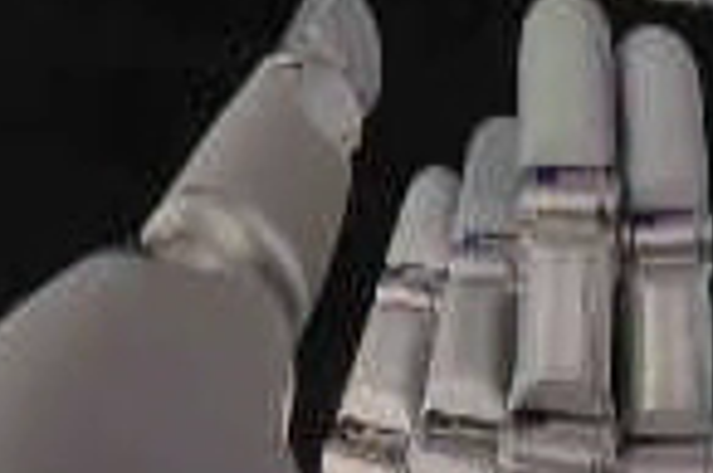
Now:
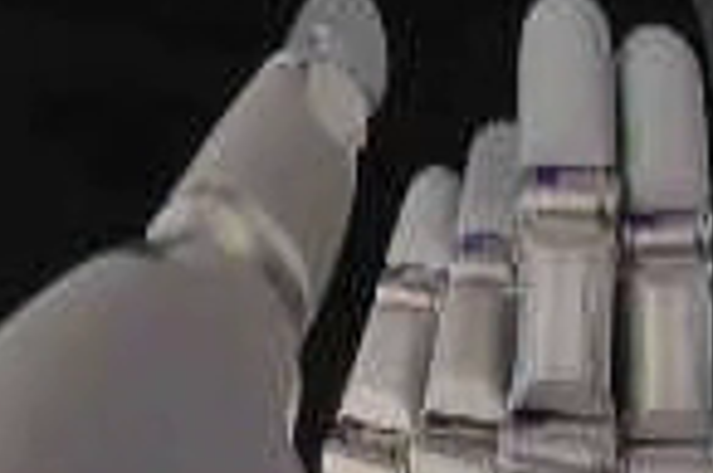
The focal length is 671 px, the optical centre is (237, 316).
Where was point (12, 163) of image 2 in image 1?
[34, 149]
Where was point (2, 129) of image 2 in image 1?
[24, 115]
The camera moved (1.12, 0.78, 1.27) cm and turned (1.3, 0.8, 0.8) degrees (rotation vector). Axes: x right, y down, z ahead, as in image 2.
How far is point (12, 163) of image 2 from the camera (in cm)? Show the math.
Match in image 1: (34, 149)
Lens distortion: too large to triangulate
Estimated depth ~ 83.8 cm
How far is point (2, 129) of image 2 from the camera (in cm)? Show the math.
Match in image 1: (24, 115)
Lens distortion: too large to triangulate
Estimated depth ~ 85.6 cm
